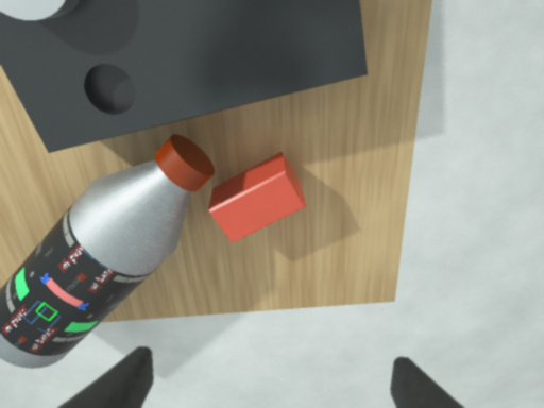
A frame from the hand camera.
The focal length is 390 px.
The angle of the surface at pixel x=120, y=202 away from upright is 47°.
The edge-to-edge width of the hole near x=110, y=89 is 0.02m.
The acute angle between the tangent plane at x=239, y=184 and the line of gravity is 0°.
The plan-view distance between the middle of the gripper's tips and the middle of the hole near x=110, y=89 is 0.08m.
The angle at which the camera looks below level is 61°.
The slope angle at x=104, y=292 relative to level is 25°.
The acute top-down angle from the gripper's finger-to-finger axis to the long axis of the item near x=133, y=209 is 47°.
